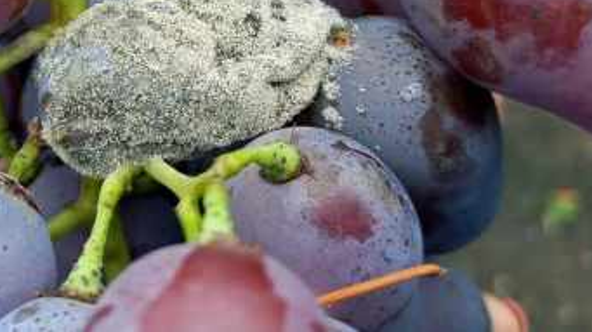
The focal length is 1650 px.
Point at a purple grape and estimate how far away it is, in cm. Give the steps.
Location: (419, 127)
Opposite edges: (353, 23), (486, 226)
Size in pixels = √((486 − 353)² + (226 − 23)²) = 243 px
Physical size ≈ 2.2 cm
Depth = focal length × physical size ÷ size in pixels = 1650 × 2.2 ÷ 243 = 14.9 cm
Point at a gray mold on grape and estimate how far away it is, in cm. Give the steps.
Location: (183, 72)
Opposite edges: (40, 113), (342, 26)
Size in pixels = √((342 − 40)² + (113 − 26)²) = 314 px
Physical size ≈ 2.7 cm
Depth = focal length × physical size ÷ size in pixels = 1650 × 2.7 ÷ 314 = 14.2 cm
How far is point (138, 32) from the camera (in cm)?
13.8
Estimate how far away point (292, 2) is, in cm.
14.6
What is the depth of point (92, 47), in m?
0.14
